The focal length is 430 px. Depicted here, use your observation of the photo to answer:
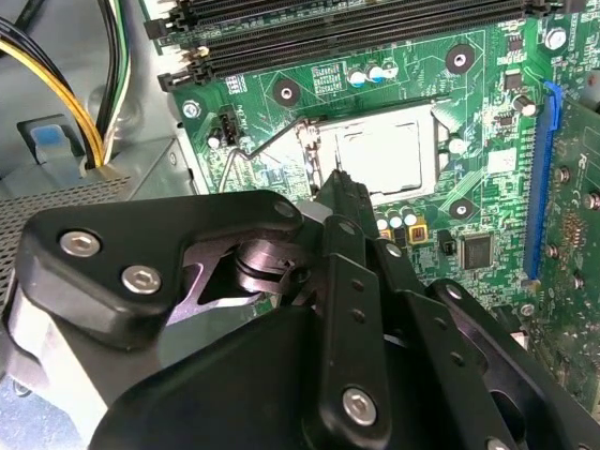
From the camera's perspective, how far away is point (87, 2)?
179mm

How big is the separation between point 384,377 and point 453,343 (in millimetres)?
26

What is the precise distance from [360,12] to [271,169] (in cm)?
8.0

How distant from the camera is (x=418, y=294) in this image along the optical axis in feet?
0.36

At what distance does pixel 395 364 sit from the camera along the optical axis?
0.280ft

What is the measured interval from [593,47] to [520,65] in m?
0.03

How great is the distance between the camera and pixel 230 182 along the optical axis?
21.3cm

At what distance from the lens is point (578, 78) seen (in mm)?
180

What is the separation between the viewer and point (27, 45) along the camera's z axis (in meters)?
0.14

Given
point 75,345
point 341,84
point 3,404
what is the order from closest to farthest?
point 75,345 → point 3,404 → point 341,84

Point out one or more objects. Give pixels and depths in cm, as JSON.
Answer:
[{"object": "cpu", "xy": [383, 153], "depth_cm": 19.6}]

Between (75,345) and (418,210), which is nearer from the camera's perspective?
(75,345)

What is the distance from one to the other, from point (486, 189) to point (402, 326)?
14.1 cm

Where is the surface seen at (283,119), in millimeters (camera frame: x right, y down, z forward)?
(-8, -48, 194)

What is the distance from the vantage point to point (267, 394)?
6.6cm

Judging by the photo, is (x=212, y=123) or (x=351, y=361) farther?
(x=212, y=123)

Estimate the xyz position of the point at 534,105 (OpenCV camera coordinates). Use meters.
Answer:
(0.100, -0.051, 0.177)

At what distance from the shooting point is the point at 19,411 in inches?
3.66
